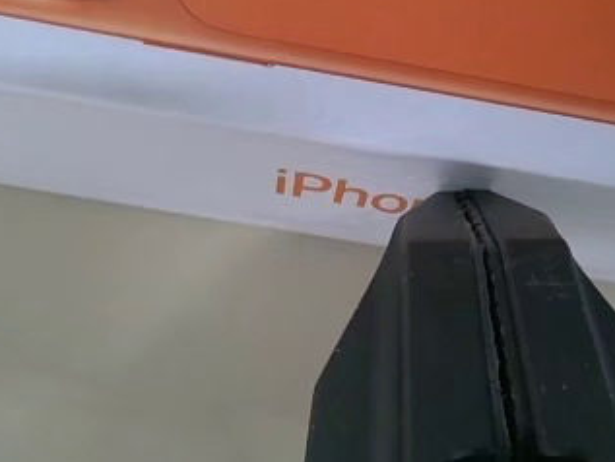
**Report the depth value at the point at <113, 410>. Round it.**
about 0.11 m

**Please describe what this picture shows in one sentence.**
A black gripper is positioned in front of a white box with partly hidden orange lettering on its side, with an orange item above it and a plain, pale surface below.

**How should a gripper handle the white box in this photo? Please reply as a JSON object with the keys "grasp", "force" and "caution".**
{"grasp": "Hold the box by two opposite sides and keep it level.", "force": "gentle", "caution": "An orange item is resting on top and could slide off if the box is tilted."}

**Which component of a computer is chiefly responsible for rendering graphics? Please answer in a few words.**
The graphics processing unit (GPU).

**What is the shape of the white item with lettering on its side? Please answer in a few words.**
Rectangular, like a flat box.

